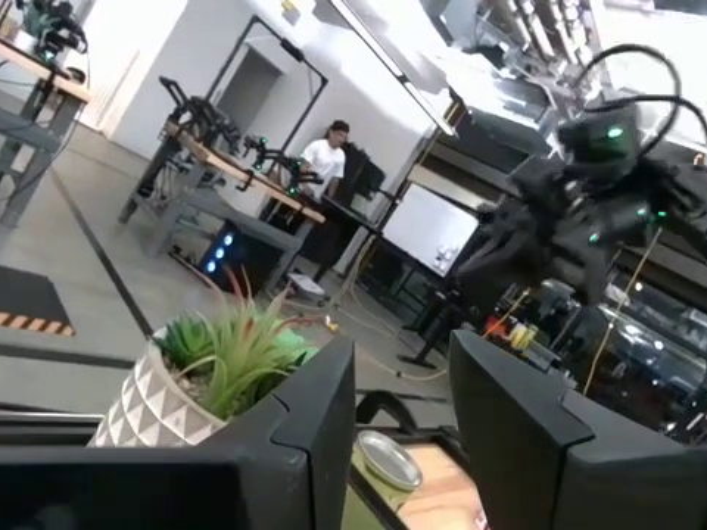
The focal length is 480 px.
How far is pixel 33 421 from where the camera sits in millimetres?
337

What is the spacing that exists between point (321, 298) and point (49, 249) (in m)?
2.213

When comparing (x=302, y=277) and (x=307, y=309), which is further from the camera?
(x=302, y=277)

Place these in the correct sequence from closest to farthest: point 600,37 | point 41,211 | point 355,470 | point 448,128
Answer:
1. point 355,470
2. point 41,211
3. point 600,37
4. point 448,128

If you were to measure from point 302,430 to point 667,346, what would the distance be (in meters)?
4.345

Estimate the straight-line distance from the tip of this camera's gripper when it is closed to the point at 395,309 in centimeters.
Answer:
490.6

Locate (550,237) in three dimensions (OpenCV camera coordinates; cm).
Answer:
(17.9, -2.5, 43.3)

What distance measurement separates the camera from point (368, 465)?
40.6 cm

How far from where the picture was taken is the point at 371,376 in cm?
338.5

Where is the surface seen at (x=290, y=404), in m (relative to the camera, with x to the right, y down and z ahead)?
(-0.009, 0.021, 0.070)

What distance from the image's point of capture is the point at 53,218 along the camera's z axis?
308.3 centimetres

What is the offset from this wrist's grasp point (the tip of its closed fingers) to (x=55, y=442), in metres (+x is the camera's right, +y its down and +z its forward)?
(-0.226, 0.108, 0.231)

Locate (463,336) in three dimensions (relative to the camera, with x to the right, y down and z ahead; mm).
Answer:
(24, 16, 103)

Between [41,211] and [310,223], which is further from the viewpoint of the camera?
[310,223]

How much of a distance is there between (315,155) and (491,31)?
1777 millimetres

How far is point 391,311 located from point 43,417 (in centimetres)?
477.5

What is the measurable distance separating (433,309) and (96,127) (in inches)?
144.46

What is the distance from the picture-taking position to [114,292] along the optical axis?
2.632 m

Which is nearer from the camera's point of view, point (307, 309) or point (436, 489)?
point (436, 489)

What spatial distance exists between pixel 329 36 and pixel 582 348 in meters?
3.689

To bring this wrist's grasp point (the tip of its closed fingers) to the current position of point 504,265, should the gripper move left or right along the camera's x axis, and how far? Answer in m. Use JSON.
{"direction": "right", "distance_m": 0.133}

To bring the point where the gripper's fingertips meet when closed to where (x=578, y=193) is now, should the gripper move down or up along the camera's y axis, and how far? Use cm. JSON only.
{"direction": "up", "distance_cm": 8.6}

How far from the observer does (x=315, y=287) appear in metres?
4.256

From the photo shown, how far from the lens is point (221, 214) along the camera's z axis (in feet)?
11.163

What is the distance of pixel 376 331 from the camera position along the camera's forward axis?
4455mm

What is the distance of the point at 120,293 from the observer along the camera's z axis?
2.681 meters

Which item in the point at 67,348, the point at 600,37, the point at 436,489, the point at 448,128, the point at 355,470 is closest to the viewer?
the point at 355,470
